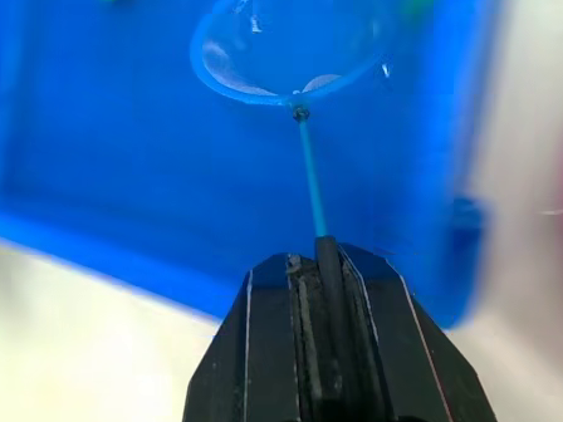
**Question:** Give the depth of the surface at (346,347) relative to the camera.
**Answer:** It's 6.5 cm away.

**Question:** Please tell me the depth of the surface at (25,104) as seen from the camera.
**Answer:** Roughly 27.1 cm.

**Question:** Out of the surface at (489,308) and the surface at (258,354), which one is the farther away?
**Answer:** It's the surface at (489,308).

